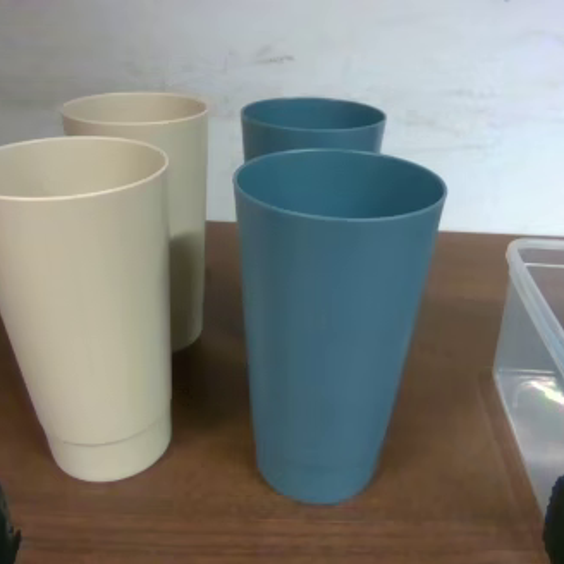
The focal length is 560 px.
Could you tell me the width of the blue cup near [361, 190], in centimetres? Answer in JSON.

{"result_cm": 7.4}

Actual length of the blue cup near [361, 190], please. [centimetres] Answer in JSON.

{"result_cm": 17.8}

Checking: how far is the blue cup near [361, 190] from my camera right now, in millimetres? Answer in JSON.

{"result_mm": 276}

